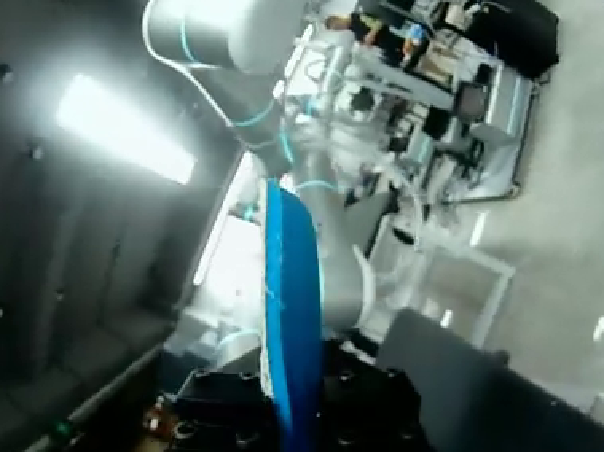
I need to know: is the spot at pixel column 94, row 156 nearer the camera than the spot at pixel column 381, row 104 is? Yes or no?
yes
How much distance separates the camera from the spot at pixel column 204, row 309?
17.4 ft
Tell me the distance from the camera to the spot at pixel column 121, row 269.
13.5 ft
